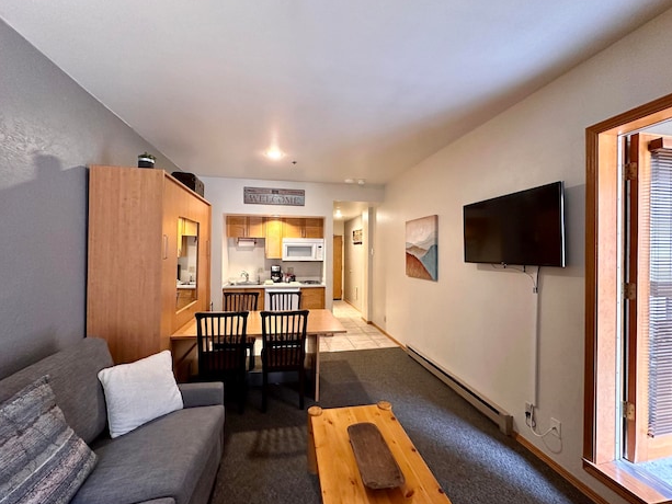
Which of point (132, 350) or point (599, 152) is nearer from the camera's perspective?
point (599, 152)

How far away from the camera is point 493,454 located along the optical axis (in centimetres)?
213

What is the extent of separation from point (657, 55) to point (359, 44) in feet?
4.98

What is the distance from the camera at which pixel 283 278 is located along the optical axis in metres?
5.66

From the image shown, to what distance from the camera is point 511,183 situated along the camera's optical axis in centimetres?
238

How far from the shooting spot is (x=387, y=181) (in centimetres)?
491

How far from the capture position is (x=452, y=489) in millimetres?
1800

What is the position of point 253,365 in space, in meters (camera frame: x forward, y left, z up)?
(3.47, 1.01, -1.39)

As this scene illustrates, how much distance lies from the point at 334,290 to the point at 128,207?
7.11 m

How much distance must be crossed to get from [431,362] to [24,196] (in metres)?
3.89

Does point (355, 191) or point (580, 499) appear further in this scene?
point (355, 191)

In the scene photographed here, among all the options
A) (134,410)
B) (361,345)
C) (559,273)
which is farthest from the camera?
(361,345)

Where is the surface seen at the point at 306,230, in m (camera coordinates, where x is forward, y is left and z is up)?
(5.57, 0.58, 0.42)

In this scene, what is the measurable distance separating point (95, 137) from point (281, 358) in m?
2.38

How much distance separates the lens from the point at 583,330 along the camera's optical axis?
1.80 m

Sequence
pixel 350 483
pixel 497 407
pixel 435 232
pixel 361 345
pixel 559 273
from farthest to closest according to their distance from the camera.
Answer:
pixel 361 345, pixel 435 232, pixel 497 407, pixel 559 273, pixel 350 483

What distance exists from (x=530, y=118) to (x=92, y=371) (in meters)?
3.40

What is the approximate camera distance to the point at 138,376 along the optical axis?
1.70 metres

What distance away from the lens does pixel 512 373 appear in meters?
2.35

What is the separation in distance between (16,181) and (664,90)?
11.1 feet

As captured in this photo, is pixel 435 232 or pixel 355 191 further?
pixel 355 191

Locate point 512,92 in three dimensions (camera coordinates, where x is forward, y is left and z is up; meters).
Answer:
(2.15, -1.33, 1.20)

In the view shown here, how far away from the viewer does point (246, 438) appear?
2.27m
